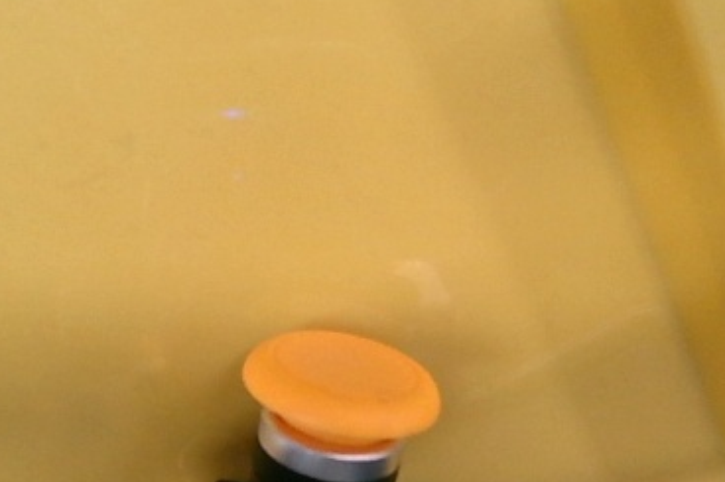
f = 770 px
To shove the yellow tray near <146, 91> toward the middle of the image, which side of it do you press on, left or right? Left
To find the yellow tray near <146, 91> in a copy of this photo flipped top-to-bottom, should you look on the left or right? Left
